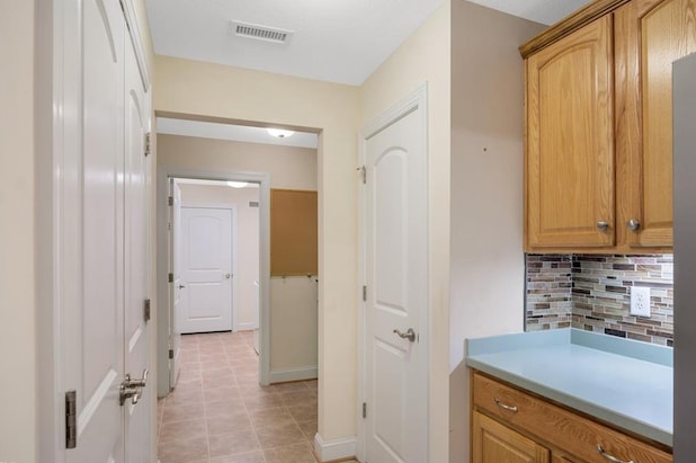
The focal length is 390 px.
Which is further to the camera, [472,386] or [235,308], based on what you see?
[235,308]

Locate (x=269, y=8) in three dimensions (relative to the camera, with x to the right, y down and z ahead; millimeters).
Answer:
(-364, -1036, 1808)

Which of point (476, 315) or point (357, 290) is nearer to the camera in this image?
point (476, 315)

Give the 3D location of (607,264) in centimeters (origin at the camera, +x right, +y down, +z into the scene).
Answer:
(122, 15, 184)

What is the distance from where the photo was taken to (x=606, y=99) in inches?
58.6

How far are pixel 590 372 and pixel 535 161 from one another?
35.7 inches

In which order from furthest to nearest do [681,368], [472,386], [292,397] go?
[292,397]
[472,386]
[681,368]

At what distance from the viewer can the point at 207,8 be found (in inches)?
71.0

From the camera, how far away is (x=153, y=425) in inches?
83.8

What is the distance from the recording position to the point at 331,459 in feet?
8.23

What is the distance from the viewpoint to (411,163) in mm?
2022

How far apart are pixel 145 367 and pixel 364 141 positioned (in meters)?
1.76

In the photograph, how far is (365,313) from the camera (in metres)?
2.52

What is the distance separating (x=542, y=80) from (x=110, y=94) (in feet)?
5.60

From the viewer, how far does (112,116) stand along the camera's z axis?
106 centimetres

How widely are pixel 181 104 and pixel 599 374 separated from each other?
2.42 m

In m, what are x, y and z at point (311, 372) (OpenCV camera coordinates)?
(-0.39, 1.49, 4.10)

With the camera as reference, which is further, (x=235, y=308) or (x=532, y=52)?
(x=235, y=308)

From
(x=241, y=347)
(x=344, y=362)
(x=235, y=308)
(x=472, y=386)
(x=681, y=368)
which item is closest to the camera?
(x=681, y=368)

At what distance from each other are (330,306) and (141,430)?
4.07 feet

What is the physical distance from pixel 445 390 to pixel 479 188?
2.98ft

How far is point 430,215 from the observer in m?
1.85

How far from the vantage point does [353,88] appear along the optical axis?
2.66 metres
